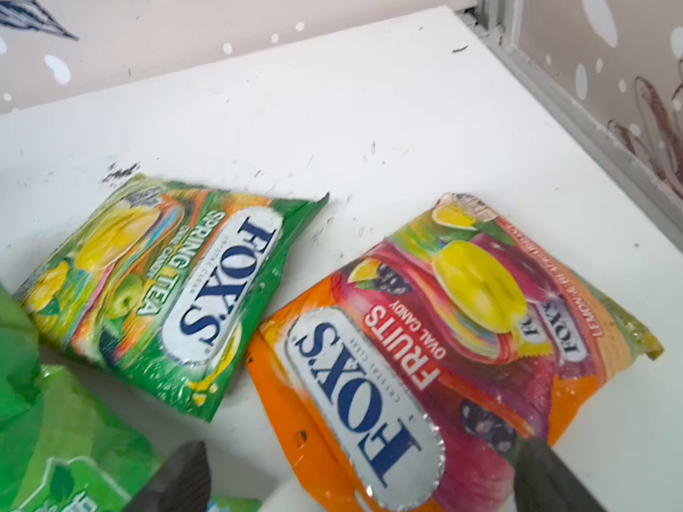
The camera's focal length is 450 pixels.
d_depth(point [132, 41], point [360, 363]) (cm): 23.4
d_depth(point [253, 454], point [405, 406]) (cm): 3.1
d_depth(point [89, 289], point [282, 448]) (cm): 4.2
depth reading for point [187, 492] (cm): 9.0
estimated 3D distance, point [253, 454] to point [360, 363] (cm): 6.5
Distance (point [405, 406], point [282, 448]) (cm): 6.0
range point [187, 492] to point [89, 289] (cm): 19.5
